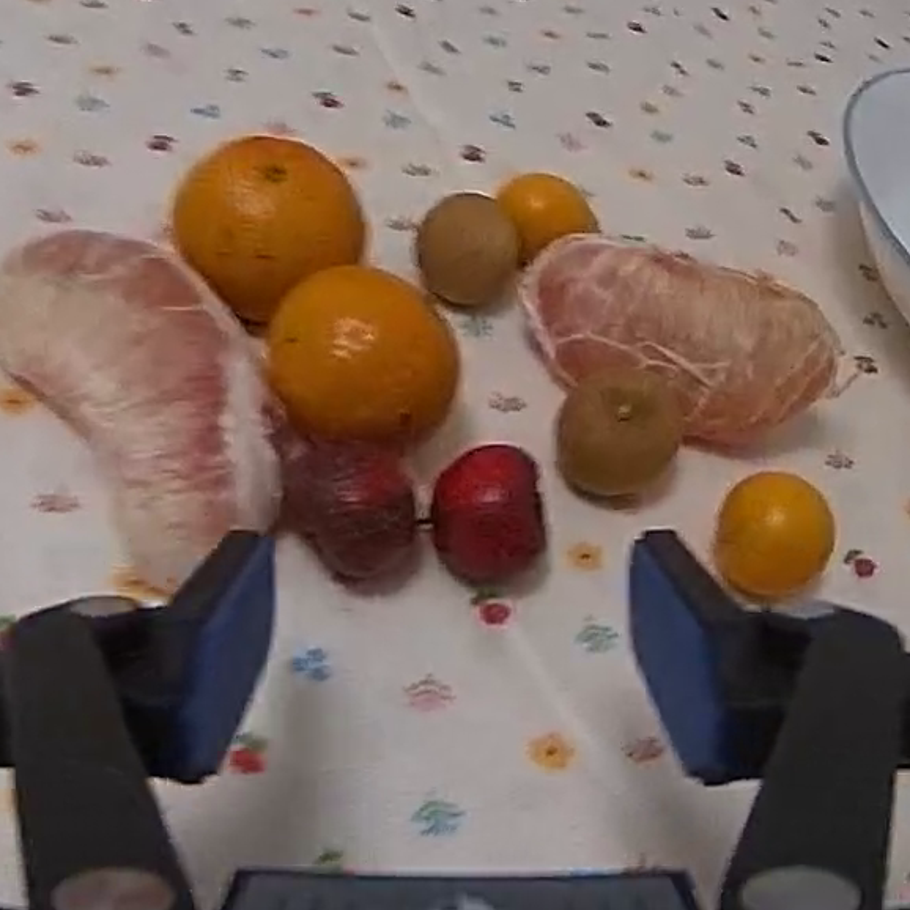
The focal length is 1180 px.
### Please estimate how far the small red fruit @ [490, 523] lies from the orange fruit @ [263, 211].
0.082 metres

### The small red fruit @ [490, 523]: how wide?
0.021 metres

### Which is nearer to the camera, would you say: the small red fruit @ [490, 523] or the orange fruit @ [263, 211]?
the small red fruit

